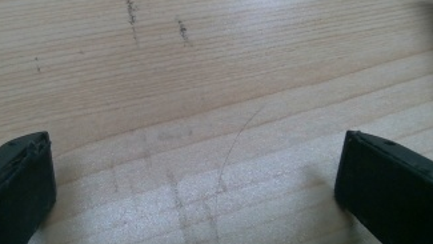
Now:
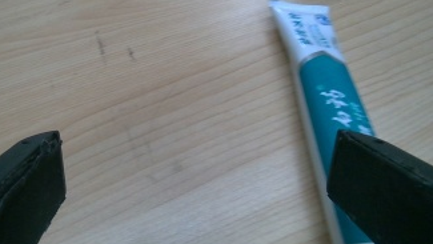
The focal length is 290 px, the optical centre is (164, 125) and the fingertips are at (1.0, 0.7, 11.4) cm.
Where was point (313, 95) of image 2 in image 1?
out of view
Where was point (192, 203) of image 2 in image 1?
out of view
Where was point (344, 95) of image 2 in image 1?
out of view
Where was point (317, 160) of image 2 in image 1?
out of view
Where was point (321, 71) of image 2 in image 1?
out of view
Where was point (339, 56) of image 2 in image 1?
out of view
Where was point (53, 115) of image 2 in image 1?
[35, 127]
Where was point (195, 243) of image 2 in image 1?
out of view
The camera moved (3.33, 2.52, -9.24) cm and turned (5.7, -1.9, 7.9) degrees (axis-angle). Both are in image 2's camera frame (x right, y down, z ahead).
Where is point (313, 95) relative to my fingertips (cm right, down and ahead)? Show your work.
Same point in image 1: out of view, so can't triangulate
Depth: about 16.0 cm
Right of the camera = (x - centre x) * depth / focal length = (313 - 164) * 16.0 / 290 = 8.2 cm
Down from the camera = (y - centre y) * depth / focal length = (95 - 125) * 16.0 / 290 = -1.7 cm
From the fingertips = (right, down, depth) - fingertips = (8.2, -1.7, 16.0) - (1.0, 0.7, 11.4) = (7.2, -2.4, 4.6) cm
Would the fingertips close on that exact spot? no
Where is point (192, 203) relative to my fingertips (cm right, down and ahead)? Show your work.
Same point in image 1: out of view, so can't triangulate
Depth: about 15.9 cm
Right of the camera = (x - centre x) * depth / focal length = (192 - 164) * 15.9 / 290 = 1.5 cm
Down from the camera = (y - centre y) * depth / focal length = (203 - 125) * 15.9 / 290 = 4.3 cm
From the fingertips = (right, down, depth) - fingertips = (1.5, 4.3, 15.9) - (1.0, 0.7, 11.4) = (0.5, 3.6, 4.5) cm
Would the fingertips close on that exact spot? no
